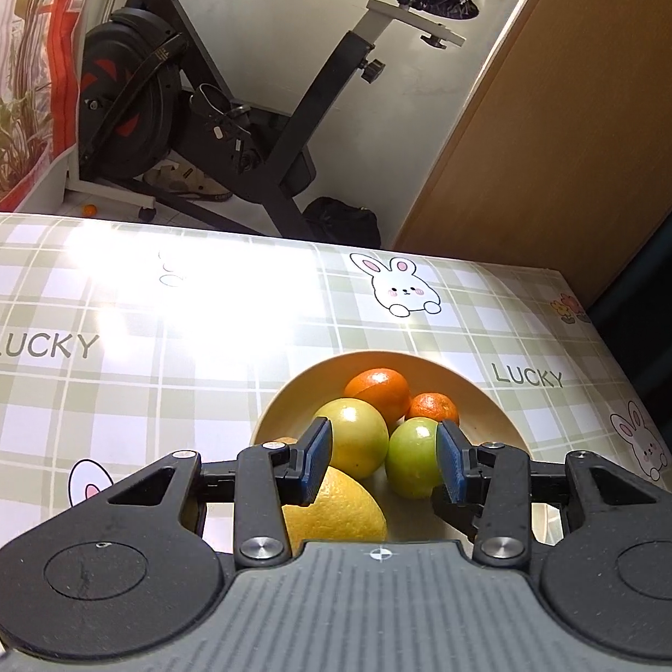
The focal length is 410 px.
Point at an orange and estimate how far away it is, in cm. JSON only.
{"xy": [382, 389], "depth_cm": 24.3}
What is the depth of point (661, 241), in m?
0.457
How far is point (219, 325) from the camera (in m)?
0.273
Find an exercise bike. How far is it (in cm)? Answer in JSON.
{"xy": [139, 113], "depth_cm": 77.6}
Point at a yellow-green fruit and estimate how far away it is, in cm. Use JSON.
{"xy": [361, 438], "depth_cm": 20.7}
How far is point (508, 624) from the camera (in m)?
0.041
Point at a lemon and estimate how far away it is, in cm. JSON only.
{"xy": [342, 512], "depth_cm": 16.4}
